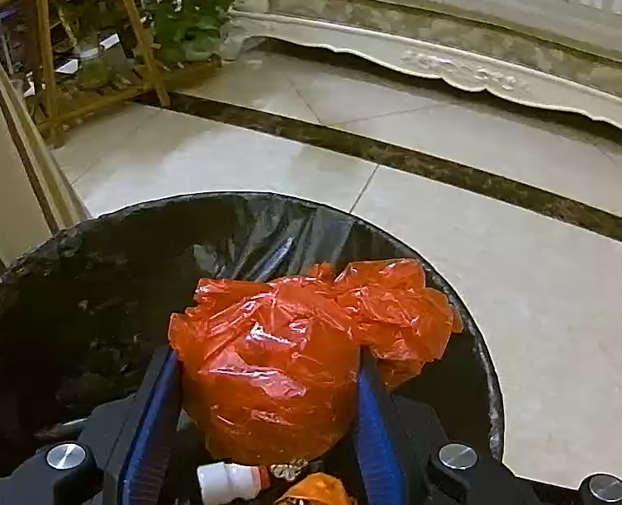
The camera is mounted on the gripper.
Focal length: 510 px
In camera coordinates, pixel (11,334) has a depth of 25 cm.
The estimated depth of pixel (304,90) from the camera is 149 cm.
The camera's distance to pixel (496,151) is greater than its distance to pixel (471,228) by 20 cm.
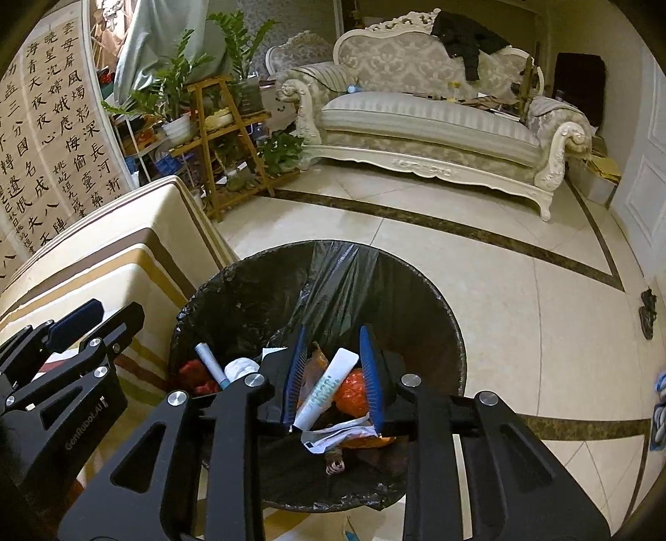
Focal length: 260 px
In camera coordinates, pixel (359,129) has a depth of 127 cm.
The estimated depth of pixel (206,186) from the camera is 127 cm.
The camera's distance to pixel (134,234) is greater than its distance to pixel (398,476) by 9 cm.
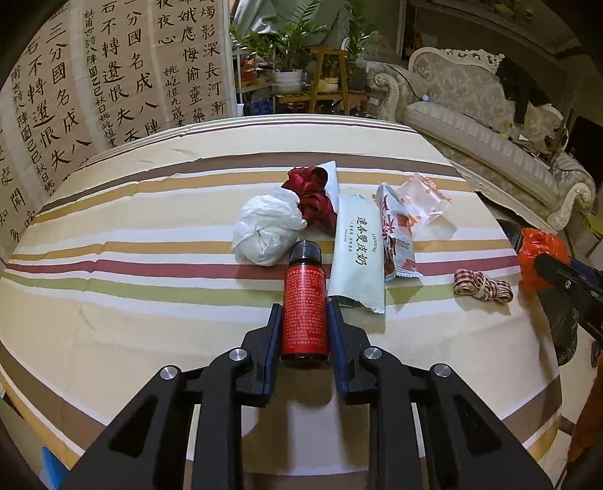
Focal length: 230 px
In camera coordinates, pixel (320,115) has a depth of 36 cm.
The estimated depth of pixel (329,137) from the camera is 29 cm.
